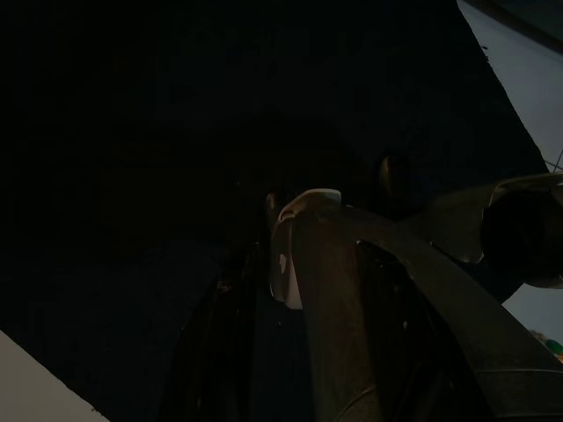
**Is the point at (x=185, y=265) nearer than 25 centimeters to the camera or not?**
No

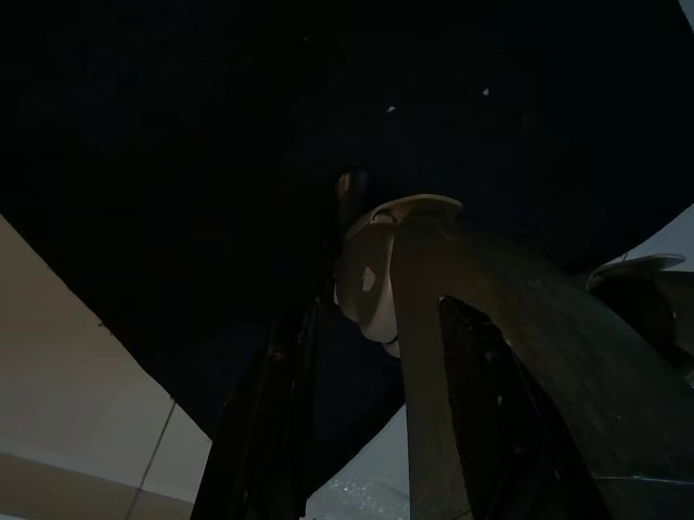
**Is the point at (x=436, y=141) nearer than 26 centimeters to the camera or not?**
No

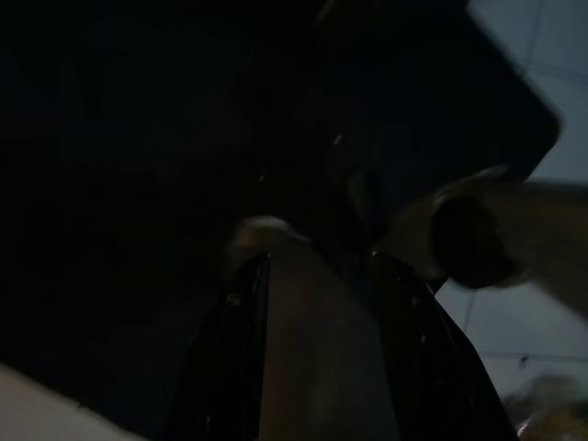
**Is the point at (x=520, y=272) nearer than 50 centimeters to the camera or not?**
Yes

